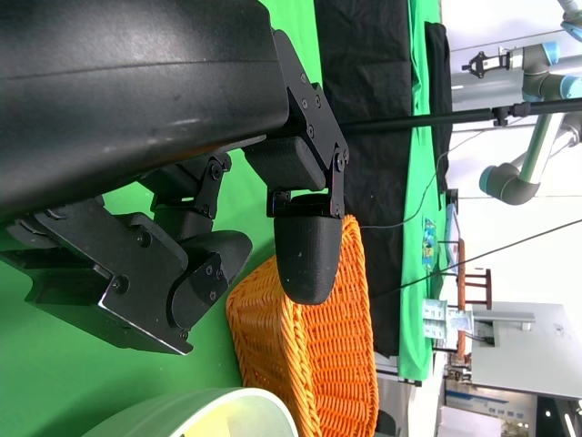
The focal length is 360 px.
[request] closest to cam between the surface at column 78, row 411 and the surface at column 395, row 320?
[1] the surface at column 78, row 411 [2] the surface at column 395, row 320
[reply] 1
[request] Can you tell how far the surface at column 454, row 344 is from the camera?
[1] 9.4 cm [2] 45.5 cm [3] 20.7 cm [4] 99.9 cm
[reply] 4
[request] Tell me how far into the scene the surface at column 361, row 174 sits, measured from the camera.
[1] 463.9 cm [2] 261.1 cm [3] 146.9 cm [4] 82.7 cm
[reply] 4
[request] Could you estimate how far the surface at column 488, row 314 is from the camera?
[1] 212.3 cm [2] 132.9 cm [3] 83.2 cm
[reply] 2
[request] Find the distance between the surface at column 454, row 344 and the surface at column 532, row 383.
[1] 21.3 cm [2] 30.4 cm [3] 14.9 cm
[reply] 2
